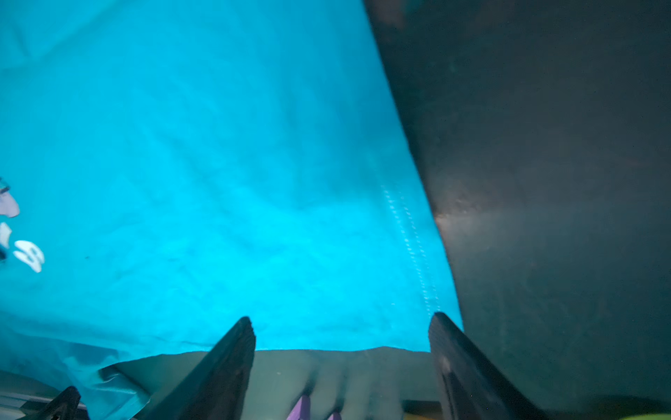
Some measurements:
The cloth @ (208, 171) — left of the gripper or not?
yes
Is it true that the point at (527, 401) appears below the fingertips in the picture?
yes
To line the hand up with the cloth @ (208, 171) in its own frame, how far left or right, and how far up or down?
71 millimetres to the left; 40 millimetres up
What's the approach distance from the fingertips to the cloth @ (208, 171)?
64 millimetres
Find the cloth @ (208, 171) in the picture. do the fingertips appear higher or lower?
lower
